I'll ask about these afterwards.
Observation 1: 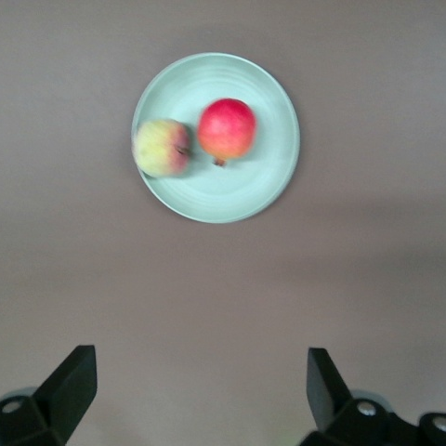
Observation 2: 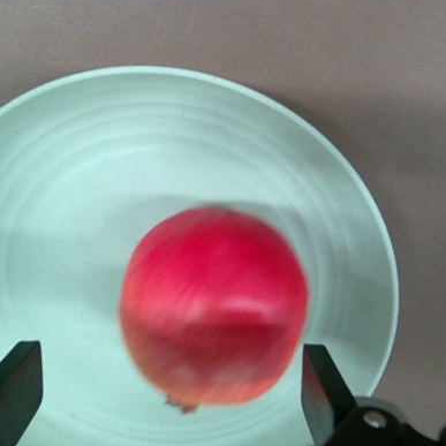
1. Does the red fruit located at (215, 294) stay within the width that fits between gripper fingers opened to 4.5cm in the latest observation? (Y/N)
N
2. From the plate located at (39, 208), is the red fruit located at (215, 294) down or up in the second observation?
down
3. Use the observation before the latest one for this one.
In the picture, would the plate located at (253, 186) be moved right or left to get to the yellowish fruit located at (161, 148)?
left
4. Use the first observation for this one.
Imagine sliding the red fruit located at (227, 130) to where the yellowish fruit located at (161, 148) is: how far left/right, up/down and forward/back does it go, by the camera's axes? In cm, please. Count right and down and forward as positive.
[-8.7, +1.6, +2.9]
